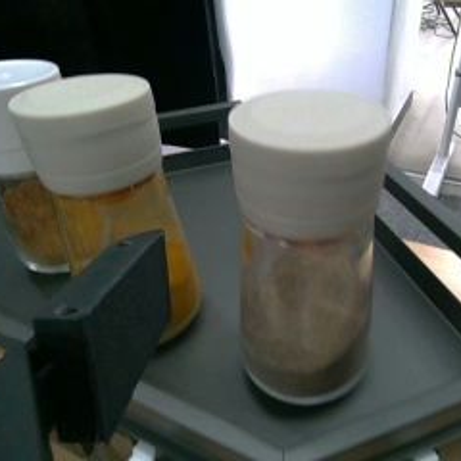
Of the lid @ x=85, y=118 and the white flip-top jar @ x=312, y=135, the shallower in depth is the white flip-top jar.
For the white flip-top jar @ x=312, y=135, the width is 5 centimeters.
From the image, the width of the lid @ x=85, y=118 is estimated at 5 centimeters.
